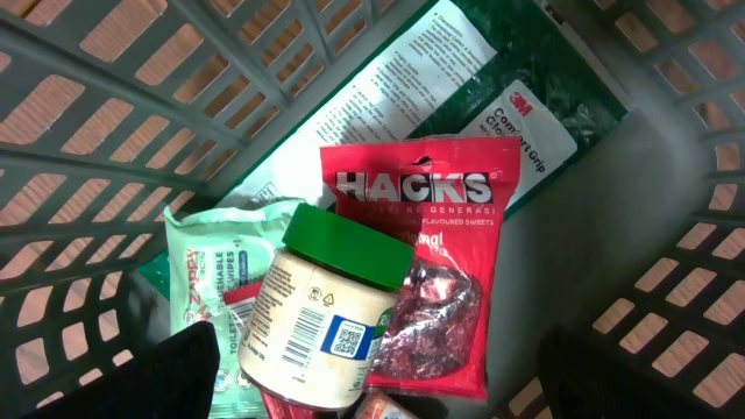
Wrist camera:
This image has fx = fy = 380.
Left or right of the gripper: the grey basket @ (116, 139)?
left
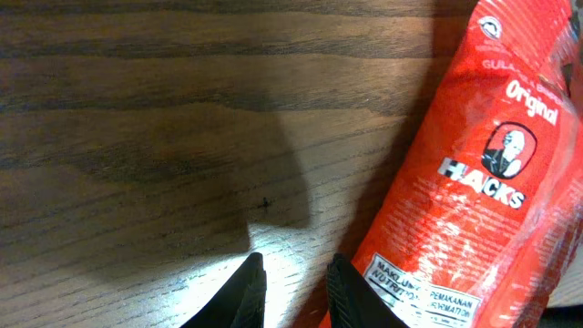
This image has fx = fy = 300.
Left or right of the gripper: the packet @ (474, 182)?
right
